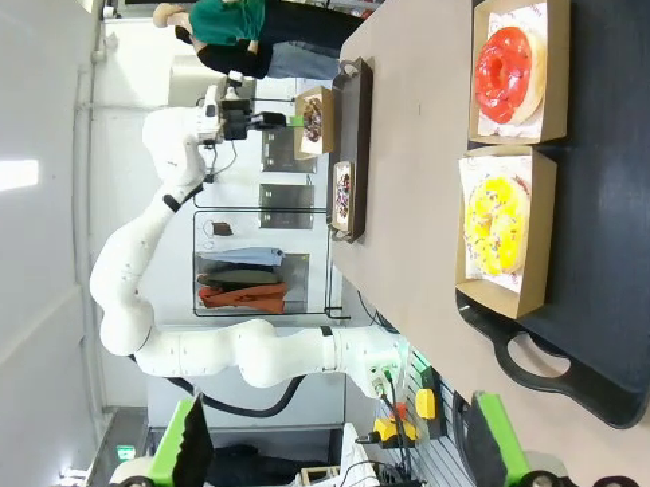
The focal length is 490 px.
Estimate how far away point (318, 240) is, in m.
4.554
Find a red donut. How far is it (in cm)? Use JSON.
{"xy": [502, 71], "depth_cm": 38.7}
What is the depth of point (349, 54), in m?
1.109
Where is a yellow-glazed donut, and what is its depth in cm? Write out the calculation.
Pixel: (496, 207)
Opposite edges: (496, 176), (496, 274)
Span in pixels = 274 - 176 = 98 px
Actual span ≈ 9.0 cm
Depth = focal length * actual span / span in pixels = 490 * 9.0 / 98 = 45.0 cm
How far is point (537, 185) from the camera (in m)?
0.375
